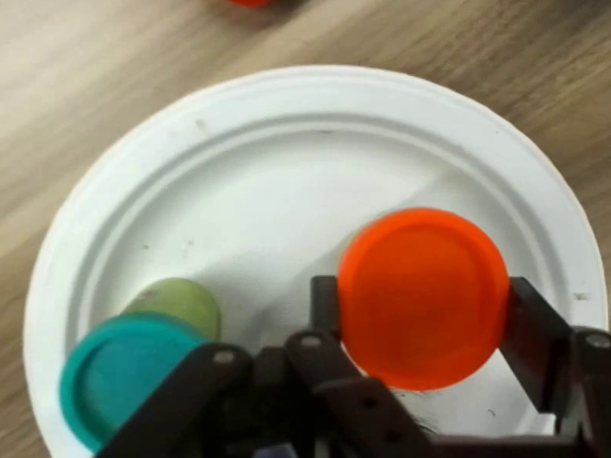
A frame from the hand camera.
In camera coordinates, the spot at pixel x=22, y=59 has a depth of 7.8 in.
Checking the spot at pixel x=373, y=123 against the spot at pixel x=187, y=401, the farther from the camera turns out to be the spot at pixel x=373, y=123.
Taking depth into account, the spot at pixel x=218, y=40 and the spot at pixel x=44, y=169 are 3.1 in apart.
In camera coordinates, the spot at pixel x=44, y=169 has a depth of 8.3 in.
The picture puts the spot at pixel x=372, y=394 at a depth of 3.8 in.
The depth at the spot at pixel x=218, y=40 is 7.9 in.
